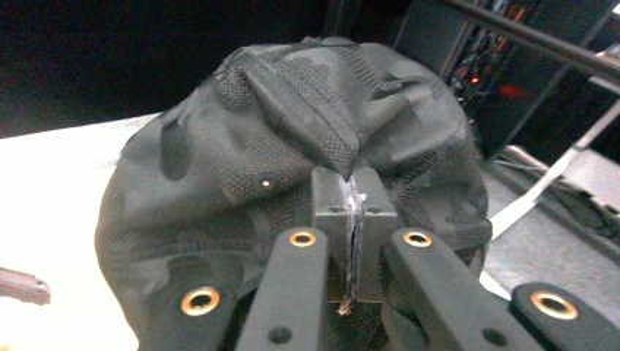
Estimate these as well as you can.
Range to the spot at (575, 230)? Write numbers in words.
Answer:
One hundred fifty-one centimetres
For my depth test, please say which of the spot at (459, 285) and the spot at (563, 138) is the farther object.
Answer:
The spot at (563, 138)
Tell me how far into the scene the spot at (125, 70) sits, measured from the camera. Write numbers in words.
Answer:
One hundred twelve centimetres
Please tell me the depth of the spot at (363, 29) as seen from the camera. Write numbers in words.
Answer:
One hundred forty-six centimetres
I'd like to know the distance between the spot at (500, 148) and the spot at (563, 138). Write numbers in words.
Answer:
Forty-one centimetres
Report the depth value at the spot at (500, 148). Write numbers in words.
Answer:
One hundred forty-eight centimetres
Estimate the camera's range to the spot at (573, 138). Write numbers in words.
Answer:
One hundred fifty-six centimetres
